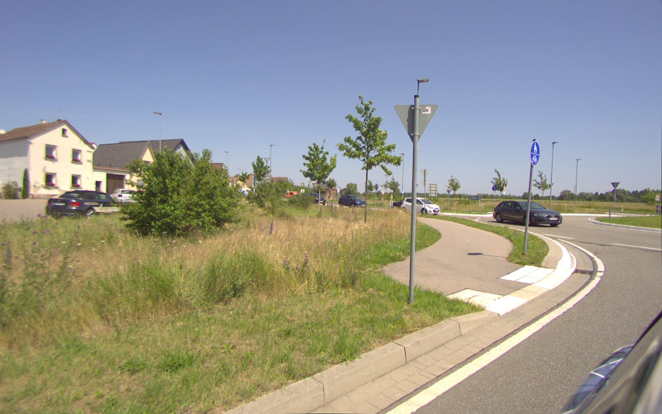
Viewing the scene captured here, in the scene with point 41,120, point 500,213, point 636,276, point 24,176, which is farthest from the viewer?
point 41,120

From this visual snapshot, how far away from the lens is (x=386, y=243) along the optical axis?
10432 millimetres

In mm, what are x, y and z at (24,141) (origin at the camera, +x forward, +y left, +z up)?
(32923, 28996, 5702)

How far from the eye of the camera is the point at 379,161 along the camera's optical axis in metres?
16.3

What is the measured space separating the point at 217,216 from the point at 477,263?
6927mm

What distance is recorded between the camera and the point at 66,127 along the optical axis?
36.4m

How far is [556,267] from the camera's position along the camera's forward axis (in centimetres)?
747

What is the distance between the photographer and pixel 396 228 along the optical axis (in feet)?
41.2

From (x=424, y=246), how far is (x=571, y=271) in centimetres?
398

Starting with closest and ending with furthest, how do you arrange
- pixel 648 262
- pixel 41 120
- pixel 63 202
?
pixel 648 262 < pixel 63 202 < pixel 41 120

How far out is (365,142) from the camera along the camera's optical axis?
655 inches

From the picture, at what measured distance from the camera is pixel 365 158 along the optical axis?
53.7 feet

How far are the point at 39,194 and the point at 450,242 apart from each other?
128 ft

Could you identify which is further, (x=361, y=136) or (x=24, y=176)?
(x=24, y=176)

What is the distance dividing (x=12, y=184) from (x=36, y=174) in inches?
119

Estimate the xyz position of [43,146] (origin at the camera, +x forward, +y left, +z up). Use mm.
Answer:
(33791, 27940, 5386)

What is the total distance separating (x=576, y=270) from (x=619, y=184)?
44.1m

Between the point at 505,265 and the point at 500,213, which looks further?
the point at 500,213

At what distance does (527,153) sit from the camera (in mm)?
8470

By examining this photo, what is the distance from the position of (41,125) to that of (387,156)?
137 feet

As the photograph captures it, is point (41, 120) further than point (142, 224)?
Yes

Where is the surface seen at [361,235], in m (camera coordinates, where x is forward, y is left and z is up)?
(9.54, -0.97, -0.86)

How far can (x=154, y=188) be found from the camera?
342 inches
